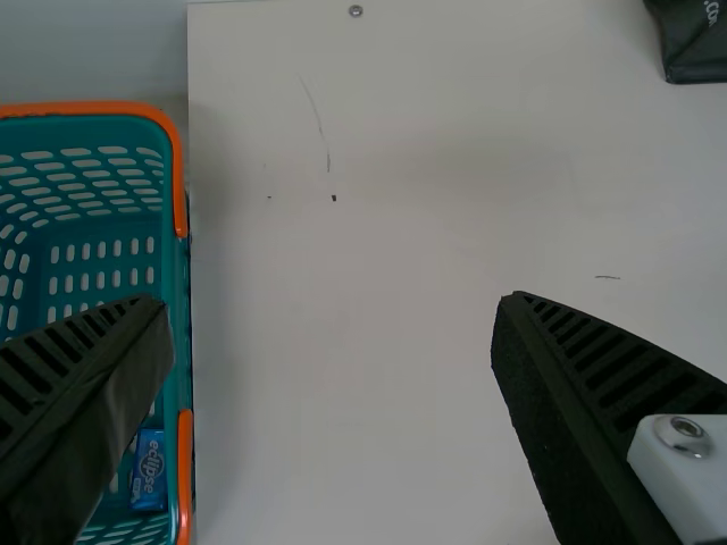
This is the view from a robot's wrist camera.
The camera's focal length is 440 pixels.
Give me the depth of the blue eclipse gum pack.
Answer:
Around 0.439 m.
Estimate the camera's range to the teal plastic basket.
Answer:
Around 0.500 m.
